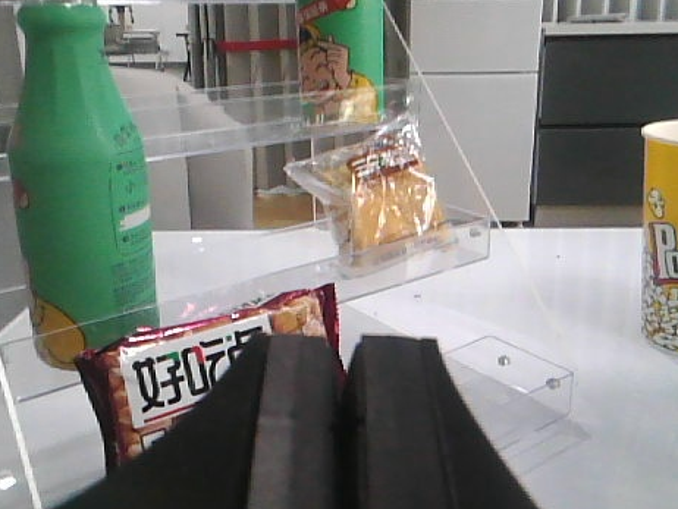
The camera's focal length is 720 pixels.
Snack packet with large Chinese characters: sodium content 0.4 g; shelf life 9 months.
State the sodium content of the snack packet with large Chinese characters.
The sodium content of the snack packet is 0.4 g.
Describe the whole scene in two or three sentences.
A dark gripper reaches in from the bottom of the view toward a clear shelf rack holding packaged snacks and green bottle-like containers. The rack stands on a white surface, with a popcorn-themed cup at the right edge. White and dark cabinets are visible in the background.
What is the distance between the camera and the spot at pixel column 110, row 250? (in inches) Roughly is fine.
14
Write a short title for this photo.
Gripper Facing a Clear Snack Rack
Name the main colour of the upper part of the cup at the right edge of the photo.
The upper part of the cup is yellow.
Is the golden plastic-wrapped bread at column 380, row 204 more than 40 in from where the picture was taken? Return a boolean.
False
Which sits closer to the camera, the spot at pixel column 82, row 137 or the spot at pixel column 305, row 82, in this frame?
spot at pixel column 82, row 137
